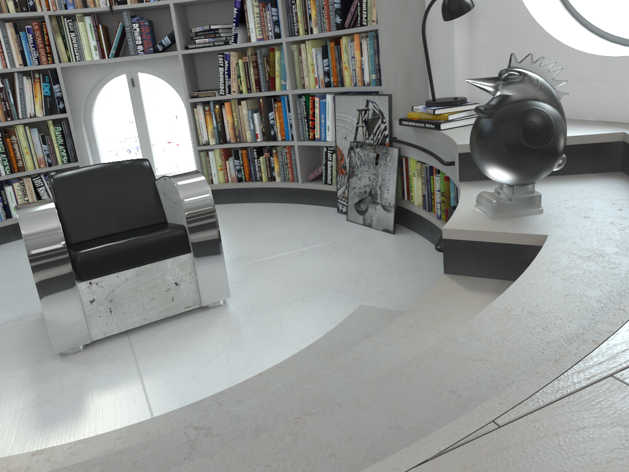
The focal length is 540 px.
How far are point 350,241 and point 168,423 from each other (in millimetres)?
2005

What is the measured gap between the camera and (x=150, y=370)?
2.20 meters

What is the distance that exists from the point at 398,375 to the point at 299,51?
337 centimetres

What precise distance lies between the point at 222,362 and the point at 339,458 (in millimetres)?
1396

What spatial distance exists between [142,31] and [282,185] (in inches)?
64.3

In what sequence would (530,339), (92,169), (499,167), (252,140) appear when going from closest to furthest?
(530,339) < (499,167) < (92,169) < (252,140)

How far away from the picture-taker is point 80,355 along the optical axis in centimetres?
238

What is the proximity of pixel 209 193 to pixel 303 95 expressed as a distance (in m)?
1.80

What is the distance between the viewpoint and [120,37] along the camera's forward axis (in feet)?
14.2

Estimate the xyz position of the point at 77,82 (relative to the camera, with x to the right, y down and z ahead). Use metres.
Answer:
(-2.00, -1.15, 4.58)

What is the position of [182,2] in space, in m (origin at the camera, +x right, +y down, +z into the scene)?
(-1.02, -1.68, 4.21)

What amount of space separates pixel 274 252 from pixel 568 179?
1731 millimetres

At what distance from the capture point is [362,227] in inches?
145

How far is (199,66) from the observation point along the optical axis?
4.66m

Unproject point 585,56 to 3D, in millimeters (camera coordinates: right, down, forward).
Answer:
(1318, -795, 2652)

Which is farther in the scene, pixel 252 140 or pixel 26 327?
pixel 252 140

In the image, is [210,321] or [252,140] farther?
[252,140]

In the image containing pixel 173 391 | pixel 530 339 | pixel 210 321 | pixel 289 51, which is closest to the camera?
pixel 530 339

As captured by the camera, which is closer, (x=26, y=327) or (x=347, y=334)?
(x=347, y=334)

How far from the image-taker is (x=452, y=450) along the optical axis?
0.64 meters

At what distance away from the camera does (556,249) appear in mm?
1620

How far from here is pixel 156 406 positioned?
1961mm

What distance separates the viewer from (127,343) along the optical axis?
2446mm
